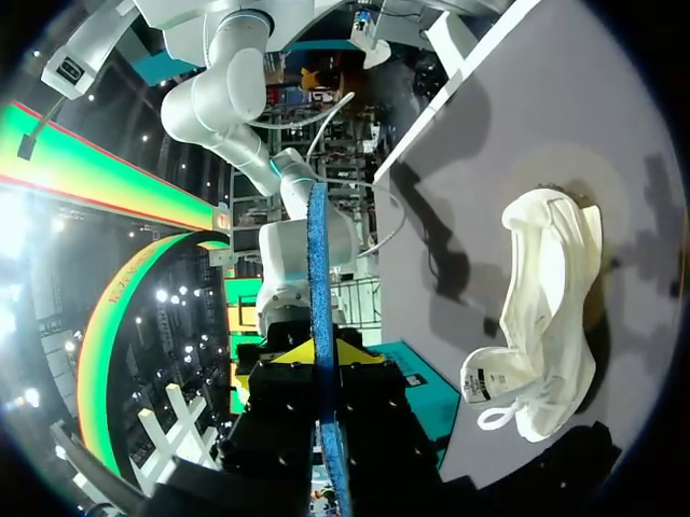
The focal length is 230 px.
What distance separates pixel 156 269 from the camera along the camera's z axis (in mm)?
3815

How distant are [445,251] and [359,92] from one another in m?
3.64

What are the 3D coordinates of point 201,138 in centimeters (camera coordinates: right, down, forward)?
(-24.9, -21.9, 32.2)

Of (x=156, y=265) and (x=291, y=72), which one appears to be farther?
(x=291, y=72)

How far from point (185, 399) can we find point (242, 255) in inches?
214.99

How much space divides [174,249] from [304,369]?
575.1 cm

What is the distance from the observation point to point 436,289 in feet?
1.65

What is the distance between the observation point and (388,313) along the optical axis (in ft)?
2.84

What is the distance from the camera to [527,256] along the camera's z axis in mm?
168

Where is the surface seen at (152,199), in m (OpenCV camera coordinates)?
(-4.176, -1.316, 3.796)

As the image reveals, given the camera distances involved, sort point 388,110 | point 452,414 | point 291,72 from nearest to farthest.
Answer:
point 452,414
point 388,110
point 291,72

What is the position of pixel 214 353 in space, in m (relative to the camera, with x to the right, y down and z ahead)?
(-3.982, 3.110, 6.157)

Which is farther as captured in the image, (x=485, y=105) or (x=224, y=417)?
(x=224, y=417)

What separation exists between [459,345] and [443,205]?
29.7 centimetres

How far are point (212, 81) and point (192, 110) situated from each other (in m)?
0.06

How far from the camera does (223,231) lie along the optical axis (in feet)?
21.51

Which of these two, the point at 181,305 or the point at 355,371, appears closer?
the point at 355,371

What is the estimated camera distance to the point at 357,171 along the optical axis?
97.68 inches

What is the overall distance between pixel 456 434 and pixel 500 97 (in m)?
0.65

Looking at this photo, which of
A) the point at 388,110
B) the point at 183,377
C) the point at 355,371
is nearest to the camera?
the point at 355,371

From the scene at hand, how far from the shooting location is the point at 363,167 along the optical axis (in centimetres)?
259.7

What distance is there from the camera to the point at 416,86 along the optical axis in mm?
1554

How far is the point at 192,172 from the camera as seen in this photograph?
565.8 centimetres
